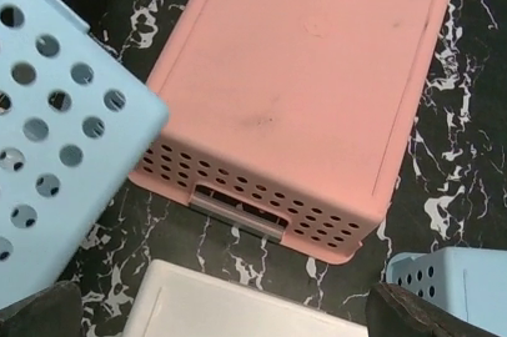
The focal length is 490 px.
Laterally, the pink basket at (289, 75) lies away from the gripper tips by 41 millimeters right.
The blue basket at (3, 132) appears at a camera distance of 184 millimeters.
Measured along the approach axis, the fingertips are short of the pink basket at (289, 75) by 237 millimeters.
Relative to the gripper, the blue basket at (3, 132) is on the left.
